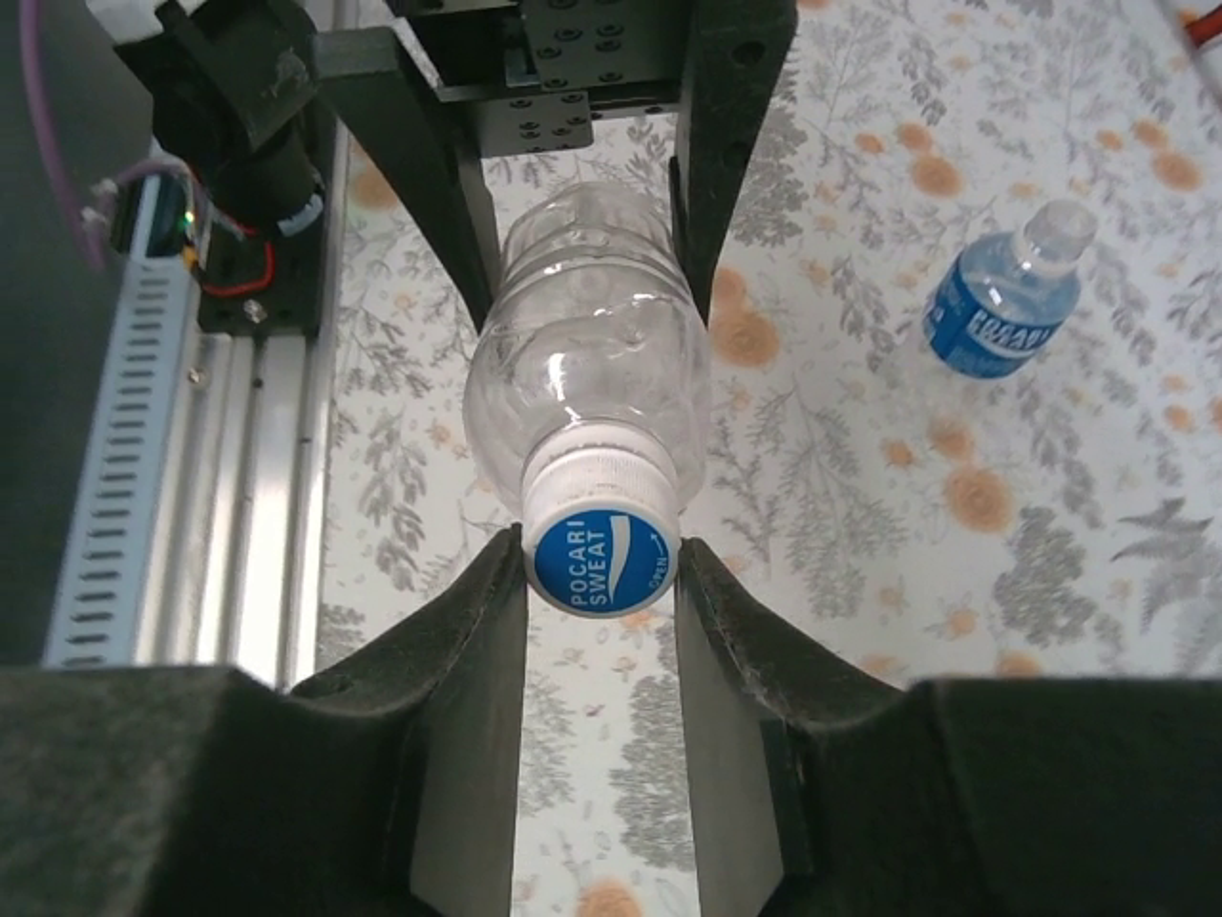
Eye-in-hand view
Suppose a haze effect is added that grows stronger toward the bottom of the picture; which of the blue-labelled bottle @ (x=997, y=306) or the bottle cap @ (x=602, y=554) looks hazier?
[a] the blue-labelled bottle
[b] the bottle cap
Answer: [b] the bottle cap
If the arm must stay on the far side of the colourless bottle @ (x=583, y=373) from the metal rail @ (x=191, y=421), which side of the colourless bottle @ (x=583, y=373) should it be on, left or right?
[a] left
[b] right
Answer: [b] right
If the arm must grab whichever item is horizontally nearer the right edge of the image, which does it take, the bottle cap @ (x=602, y=554) or the metal rail @ (x=191, y=421)?
[a] the metal rail
[b] the bottle cap
Answer: [b] the bottle cap
Pushing a blind up over this picture from the bottom, which disappears first: the bottle cap @ (x=602, y=554) or the colourless bottle @ (x=583, y=373)?
[a] the bottle cap
[b] the colourless bottle
Answer: [a] the bottle cap
A tool is carried from the bottle cap @ (x=602, y=554) straight over to the blue-labelled bottle @ (x=997, y=306). Does it head left or right in the picture?
[a] left
[b] right
Answer: [b] right
Suppose the right side of the image were blacked out. Would the blue-labelled bottle @ (x=997, y=306) be hidden?
[a] yes
[b] no
Answer: [a] yes
